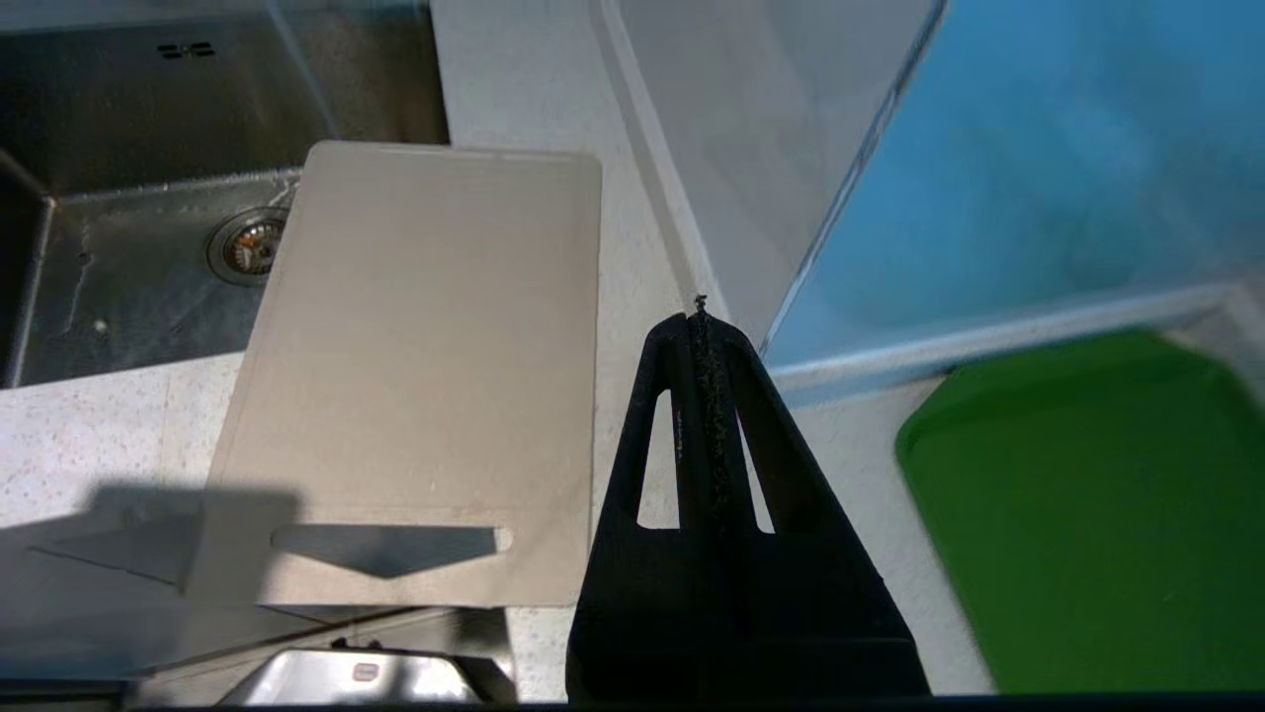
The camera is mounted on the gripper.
Question: Can you estimate how wide the cutting board located at (410,418) actually is?
Answer: It's about 10.0 inches across.

Question: Work out how far the cutting board located at (410,418) is from the camera's viewpoint.
Answer: Its depth is about 17.5 inches.

Question: In this picture, how far from the camera is the green tray?
Answer: I'd say 18.2 inches.

